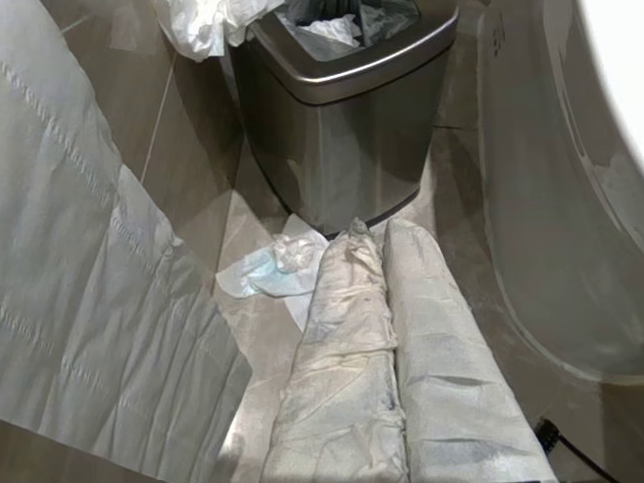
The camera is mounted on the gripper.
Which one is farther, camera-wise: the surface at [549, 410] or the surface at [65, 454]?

The surface at [549, 410].

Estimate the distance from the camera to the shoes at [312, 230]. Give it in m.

I can't tell, because I don't see any shoes.

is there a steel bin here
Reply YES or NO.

YES.

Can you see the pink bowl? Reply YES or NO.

NO.

